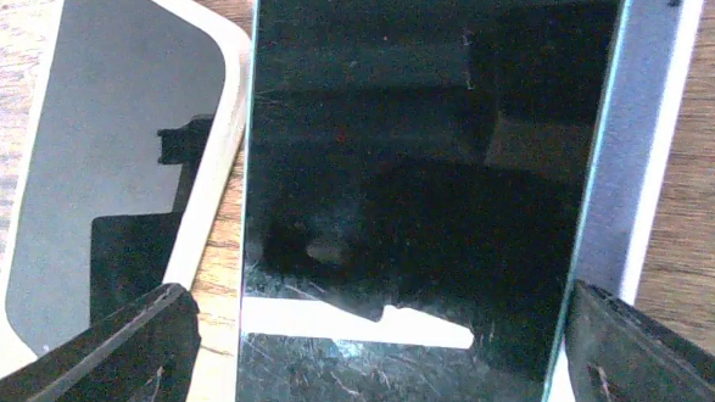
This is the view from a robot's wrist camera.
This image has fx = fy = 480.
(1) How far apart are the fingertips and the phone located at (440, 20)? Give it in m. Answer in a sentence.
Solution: It measures 0.059 meters.
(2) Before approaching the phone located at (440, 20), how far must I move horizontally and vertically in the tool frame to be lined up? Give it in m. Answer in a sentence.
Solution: You'd move 0.011 meters to the right and 0.055 meters up.
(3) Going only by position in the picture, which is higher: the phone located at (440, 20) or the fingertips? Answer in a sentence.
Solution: The phone located at (440, 20) is higher in the picture.
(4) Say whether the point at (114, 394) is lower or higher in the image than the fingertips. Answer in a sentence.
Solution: In the image, the point at (114, 394) appears lower than the fingertips.
